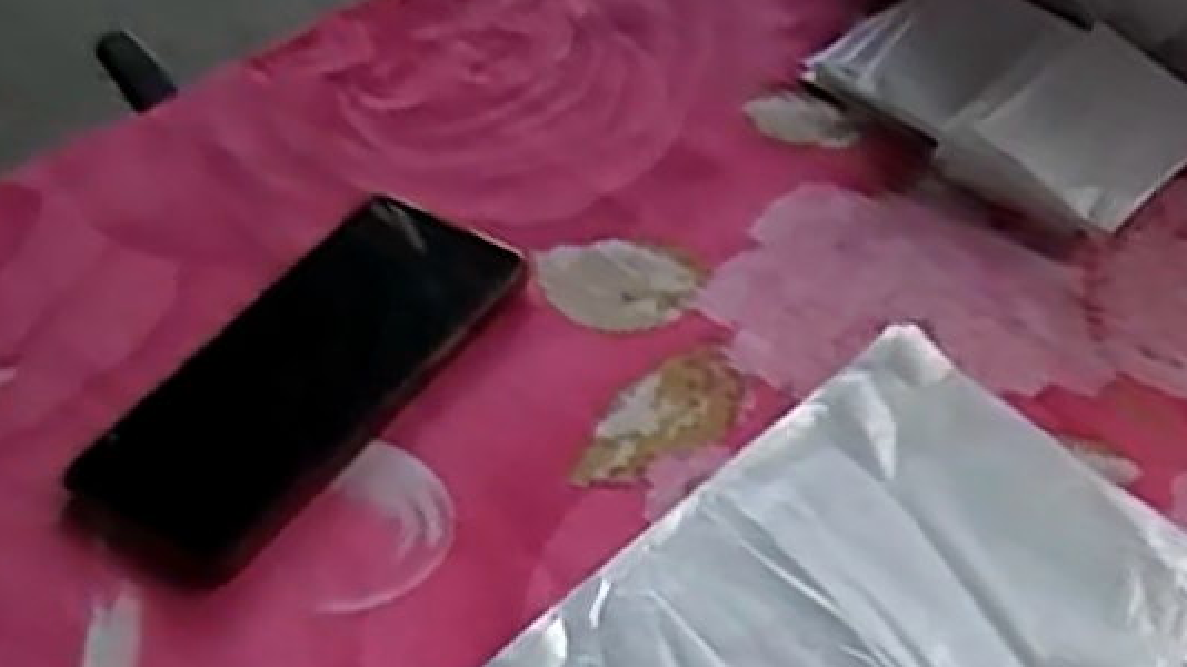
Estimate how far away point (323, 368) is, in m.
0.48
